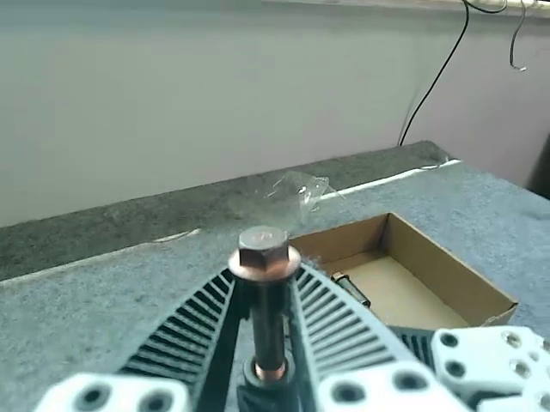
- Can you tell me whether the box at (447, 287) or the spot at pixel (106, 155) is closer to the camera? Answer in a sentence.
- Between the box at (447, 287) and the spot at pixel (106, 155), the lens is nearest to the box at (447, 287).
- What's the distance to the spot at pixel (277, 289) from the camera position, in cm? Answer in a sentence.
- Along the camera's viewing axis, the spot at pixel (277, 289) is 10.9 centimeters out.
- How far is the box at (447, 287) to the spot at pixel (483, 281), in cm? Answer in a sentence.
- The vector from the box at (447, 287) to the spot at pixel (483, 281) has a length of 4.0 centimeters.
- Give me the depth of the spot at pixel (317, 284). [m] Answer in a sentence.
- Seen from the camera, the spot at pixel (317, 284) lies at a depth of 0.107 meters.
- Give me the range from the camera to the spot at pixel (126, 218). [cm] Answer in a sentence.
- The spot at pixel (126, 218) lies at roughly 46.5 centimeters from the camera.
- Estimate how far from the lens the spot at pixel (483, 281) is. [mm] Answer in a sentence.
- From the lens, the spot at pixel (483, 281) is about 337 millimeters away.
